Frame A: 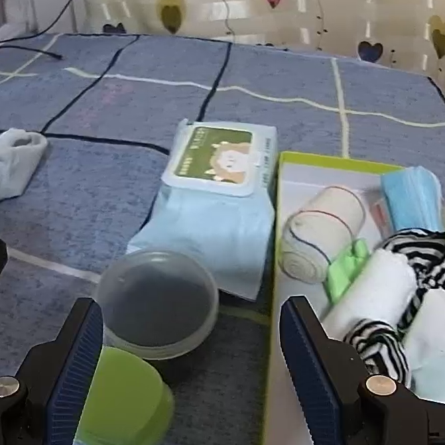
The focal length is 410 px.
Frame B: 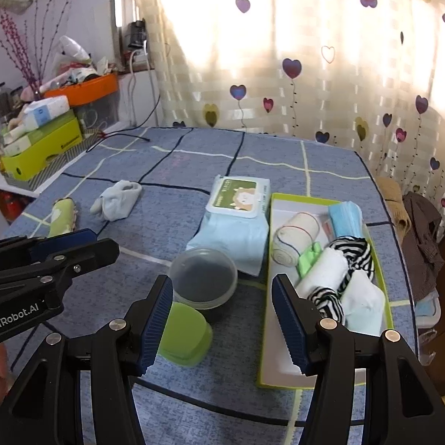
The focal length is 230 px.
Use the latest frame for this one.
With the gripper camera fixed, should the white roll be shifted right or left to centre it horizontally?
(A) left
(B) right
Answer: A
